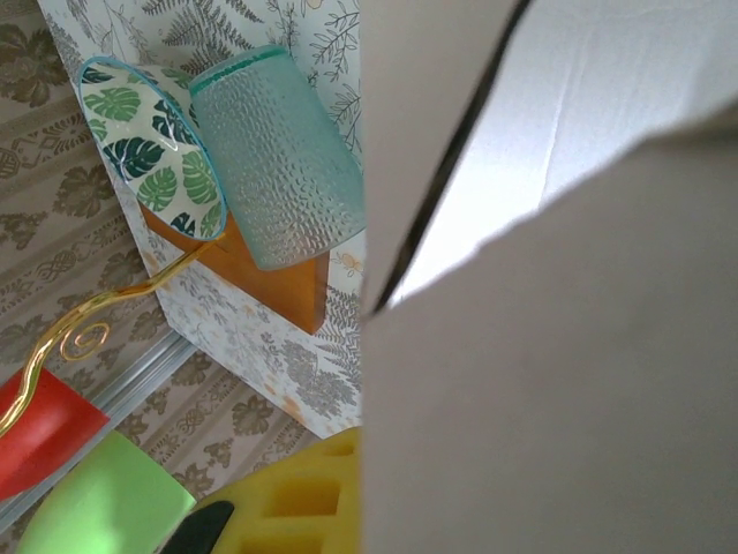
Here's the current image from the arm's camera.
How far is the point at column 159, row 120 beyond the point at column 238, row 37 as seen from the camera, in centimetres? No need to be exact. 7 cm
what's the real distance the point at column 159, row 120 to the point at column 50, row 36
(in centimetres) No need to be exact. 16 cm
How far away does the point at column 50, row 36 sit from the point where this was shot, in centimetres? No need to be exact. 37 cm
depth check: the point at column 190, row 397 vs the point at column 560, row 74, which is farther The point at column 190, row 397
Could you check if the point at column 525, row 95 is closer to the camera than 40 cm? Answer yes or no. Yes
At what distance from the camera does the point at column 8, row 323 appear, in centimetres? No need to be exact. 49 cm
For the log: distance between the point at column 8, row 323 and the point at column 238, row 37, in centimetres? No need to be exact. 45 cm
